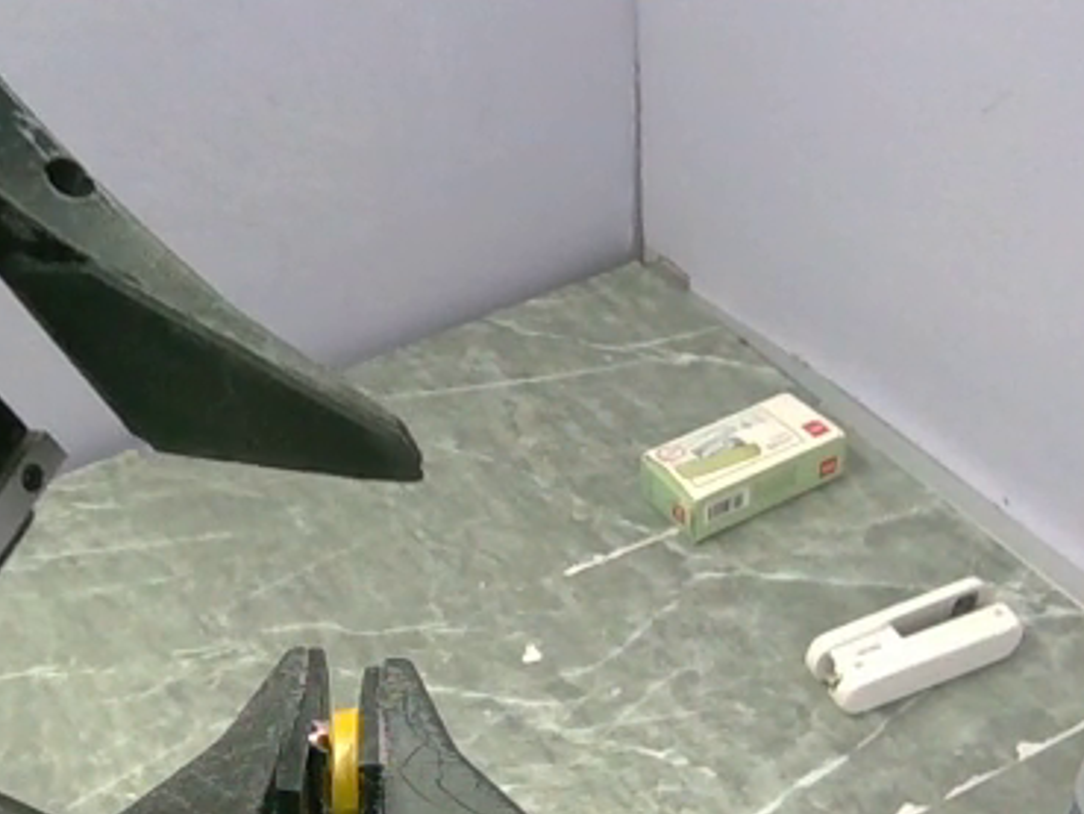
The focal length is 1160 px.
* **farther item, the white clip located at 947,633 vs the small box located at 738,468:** small box
